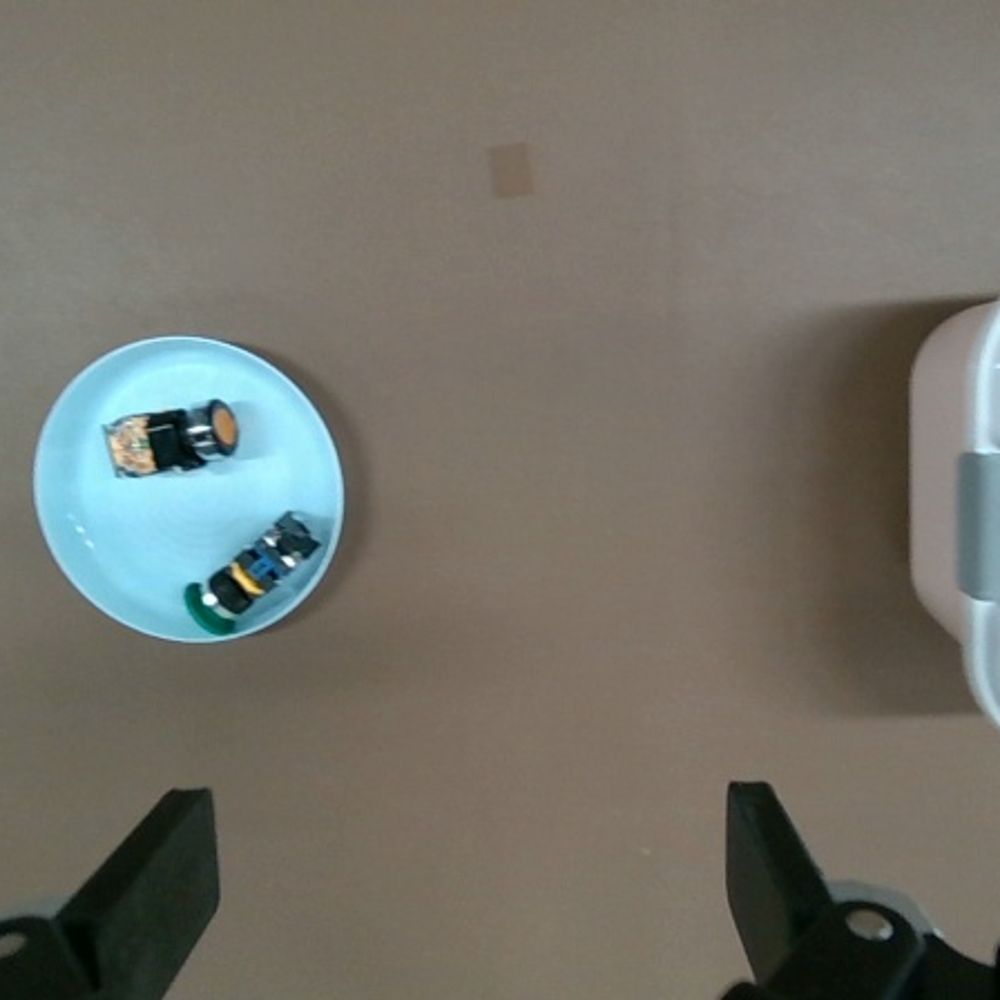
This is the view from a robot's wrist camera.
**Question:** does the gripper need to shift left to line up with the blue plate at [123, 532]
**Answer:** Yes.

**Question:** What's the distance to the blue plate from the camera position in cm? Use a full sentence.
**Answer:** By my estimate, the blue plate is 54 centimeters from the camera.

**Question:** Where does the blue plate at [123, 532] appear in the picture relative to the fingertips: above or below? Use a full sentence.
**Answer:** In the picture, the blue plate at [123, 532] is above the fingertips.

